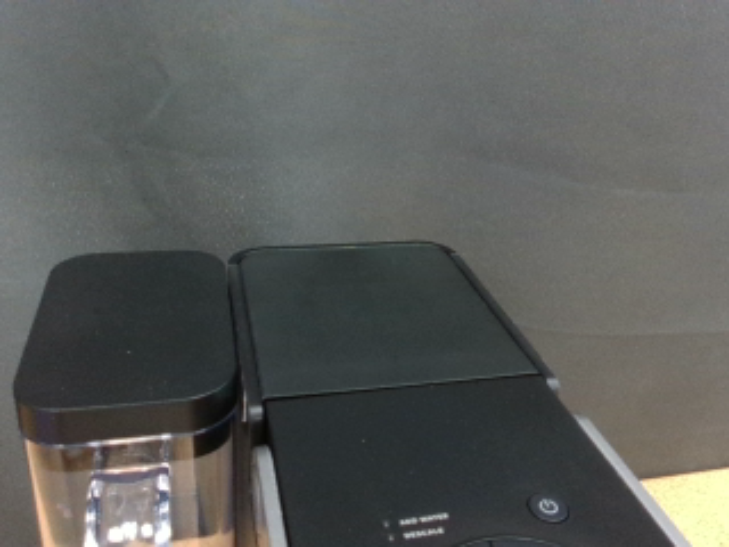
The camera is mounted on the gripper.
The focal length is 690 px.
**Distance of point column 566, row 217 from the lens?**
48.6 cm

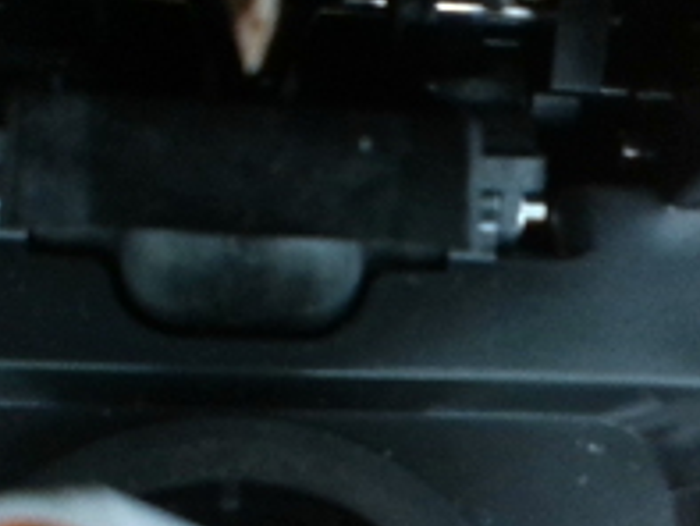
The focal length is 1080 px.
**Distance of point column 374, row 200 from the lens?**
7.3 cm

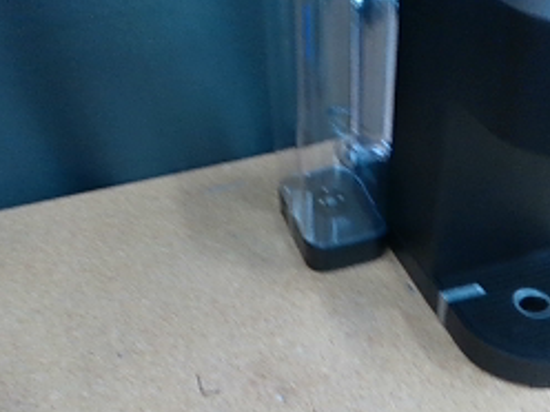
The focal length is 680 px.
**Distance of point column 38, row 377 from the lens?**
53.0 cm

